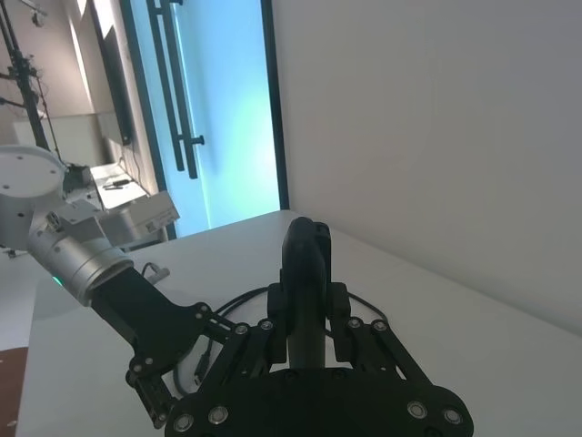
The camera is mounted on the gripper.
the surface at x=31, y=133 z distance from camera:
3068 mm.
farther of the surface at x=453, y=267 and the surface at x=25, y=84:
The surface at x=25, y=84.
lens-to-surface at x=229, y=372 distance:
125 mm.
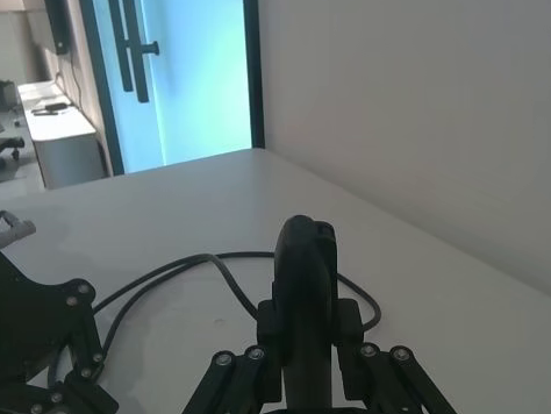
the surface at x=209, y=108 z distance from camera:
1028 mm.
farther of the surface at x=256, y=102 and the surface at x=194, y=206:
The surface at x=256, y=102.
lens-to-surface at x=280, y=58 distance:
702 mm.
